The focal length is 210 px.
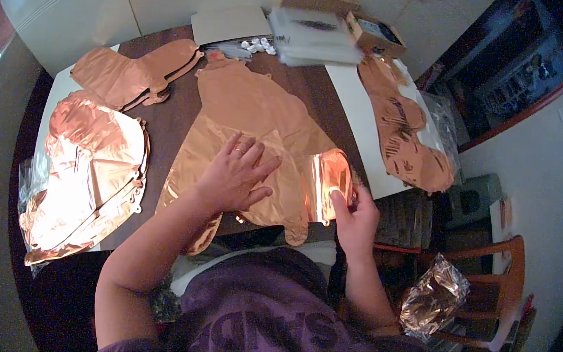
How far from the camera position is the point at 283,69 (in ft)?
1.51

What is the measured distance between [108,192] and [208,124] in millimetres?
240

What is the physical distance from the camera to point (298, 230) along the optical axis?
0.37 meters

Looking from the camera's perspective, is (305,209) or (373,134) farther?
(373,134)

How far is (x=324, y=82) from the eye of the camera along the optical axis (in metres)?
0.48

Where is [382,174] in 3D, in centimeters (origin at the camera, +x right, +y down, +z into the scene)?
(22.5, -0.3, 43.8)

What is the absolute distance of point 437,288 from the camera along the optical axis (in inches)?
24.18

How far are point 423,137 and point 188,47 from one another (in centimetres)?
66.0

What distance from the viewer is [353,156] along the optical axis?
0.43 metres

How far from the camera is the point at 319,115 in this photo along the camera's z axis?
0.44 metres

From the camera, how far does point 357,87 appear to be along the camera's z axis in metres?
0.49

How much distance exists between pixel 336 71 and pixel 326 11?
25.3 cm

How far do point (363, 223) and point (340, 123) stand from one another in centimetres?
23.5

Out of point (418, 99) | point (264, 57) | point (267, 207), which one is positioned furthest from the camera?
point (418, 99)

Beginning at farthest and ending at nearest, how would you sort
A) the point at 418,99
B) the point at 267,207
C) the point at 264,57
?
the point at 418,99
the point at 264,57
the point at 267,207

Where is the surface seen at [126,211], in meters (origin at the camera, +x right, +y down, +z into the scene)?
(-0.281, 0.064, 0.310)

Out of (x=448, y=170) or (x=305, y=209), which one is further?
(x=448, y=170)

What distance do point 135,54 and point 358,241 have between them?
0.67 m

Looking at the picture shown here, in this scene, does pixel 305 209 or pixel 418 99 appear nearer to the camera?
pixel 305 209

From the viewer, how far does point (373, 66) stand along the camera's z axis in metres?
0.51

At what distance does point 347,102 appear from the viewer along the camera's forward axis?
0.47 metres

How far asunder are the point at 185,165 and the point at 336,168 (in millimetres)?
272

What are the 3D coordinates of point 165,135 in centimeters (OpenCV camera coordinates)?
(-22.1, -7.9, 36.3)
